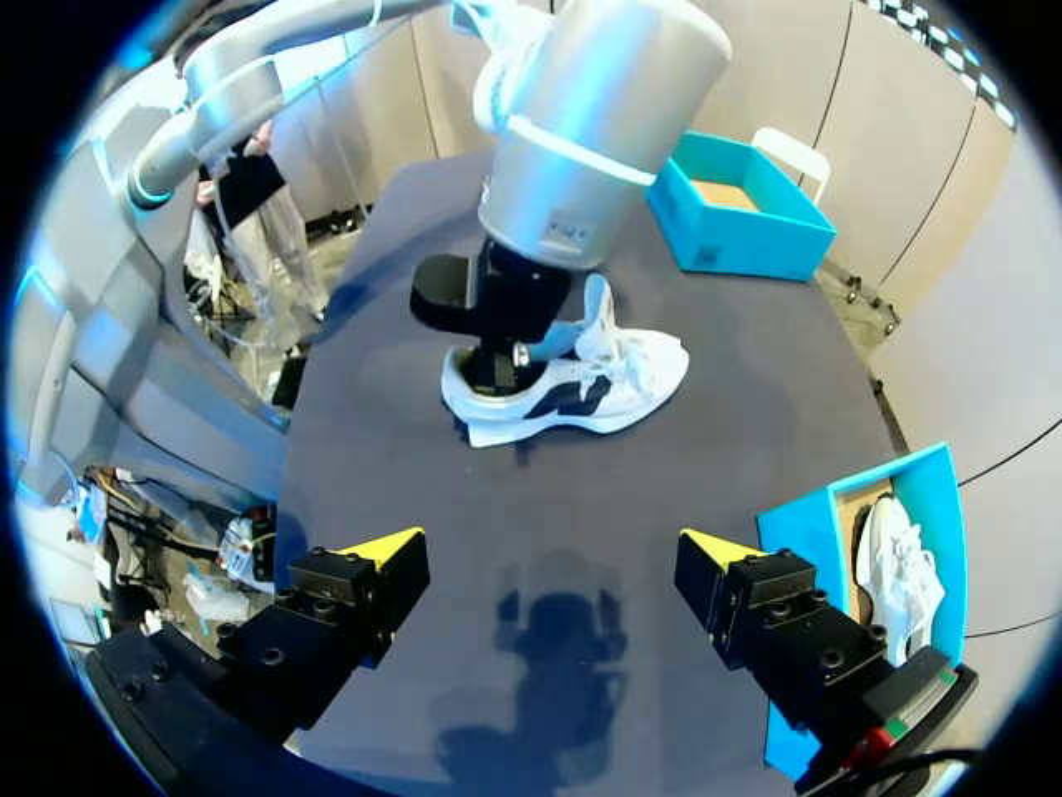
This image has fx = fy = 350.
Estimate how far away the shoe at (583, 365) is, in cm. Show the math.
Actual span ~ 24.4 cm
Endpoints: (466, 425), (651, 331)
Apparent span = sqrt((651 - 466)**2 + (425 - 331)**2) = 208 px
Distance from the camera = focal length * actual span / apparent span = 350 * 24.4 / 208 = 41.1 cm
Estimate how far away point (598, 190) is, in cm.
16.2
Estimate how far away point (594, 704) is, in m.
0.277
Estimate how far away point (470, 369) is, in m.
0.352
